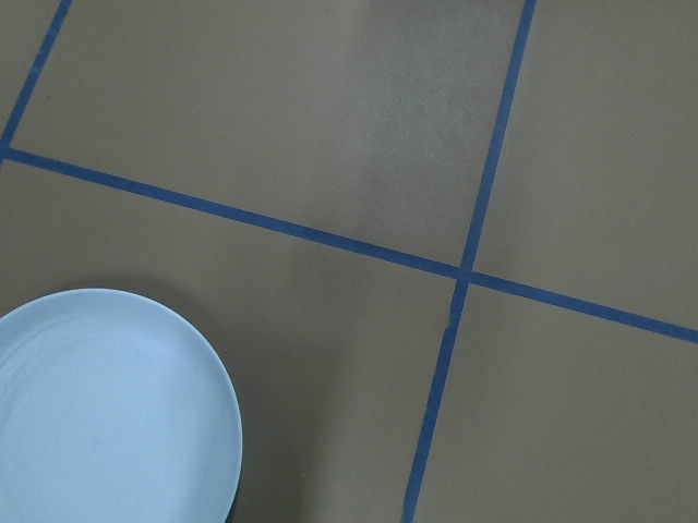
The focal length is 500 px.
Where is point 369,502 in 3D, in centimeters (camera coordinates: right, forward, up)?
(1.4, 37.5, -18.1)

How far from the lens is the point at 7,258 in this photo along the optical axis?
1.336 ft

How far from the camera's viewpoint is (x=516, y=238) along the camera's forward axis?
0.41 meters

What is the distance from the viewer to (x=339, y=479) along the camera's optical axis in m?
0.38

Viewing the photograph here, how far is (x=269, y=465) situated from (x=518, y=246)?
0.853ft

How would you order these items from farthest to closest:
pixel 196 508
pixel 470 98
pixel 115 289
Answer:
pixel 470 98
pixel 115 289
pixel 196 508

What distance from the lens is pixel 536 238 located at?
0.41 m

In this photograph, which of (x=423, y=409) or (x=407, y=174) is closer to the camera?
(x=423, y=409)

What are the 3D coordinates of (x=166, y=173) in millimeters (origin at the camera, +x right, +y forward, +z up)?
(-154, 421, 72)

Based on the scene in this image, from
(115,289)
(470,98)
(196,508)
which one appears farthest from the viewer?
(470,98)

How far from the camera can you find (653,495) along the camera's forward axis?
37.7 cm

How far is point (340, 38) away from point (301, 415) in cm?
32.2

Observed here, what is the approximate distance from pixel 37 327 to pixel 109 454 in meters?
0.11

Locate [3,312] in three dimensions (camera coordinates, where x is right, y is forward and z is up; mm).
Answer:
(-276, 400, -42)

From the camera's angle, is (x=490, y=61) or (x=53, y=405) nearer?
(x=53, y=405)

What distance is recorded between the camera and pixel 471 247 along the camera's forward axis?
0.41m

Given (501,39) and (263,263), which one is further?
(501,39)

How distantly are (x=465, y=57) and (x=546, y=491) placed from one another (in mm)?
361

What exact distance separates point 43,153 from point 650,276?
20.19 inches

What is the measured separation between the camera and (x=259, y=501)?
37.6 centimetres

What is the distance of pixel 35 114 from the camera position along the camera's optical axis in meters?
0.43

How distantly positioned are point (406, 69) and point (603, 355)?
0.29 meters

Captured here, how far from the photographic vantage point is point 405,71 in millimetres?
440
